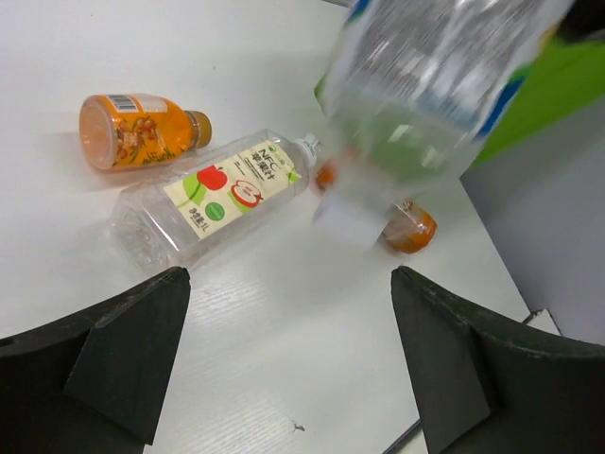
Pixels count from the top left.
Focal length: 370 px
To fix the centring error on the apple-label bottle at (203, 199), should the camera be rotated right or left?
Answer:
left
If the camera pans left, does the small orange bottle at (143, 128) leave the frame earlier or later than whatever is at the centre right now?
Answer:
later
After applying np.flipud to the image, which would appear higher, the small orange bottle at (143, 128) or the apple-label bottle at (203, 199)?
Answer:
the apple-label bottle
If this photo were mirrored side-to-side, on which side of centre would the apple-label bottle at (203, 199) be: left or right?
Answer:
right
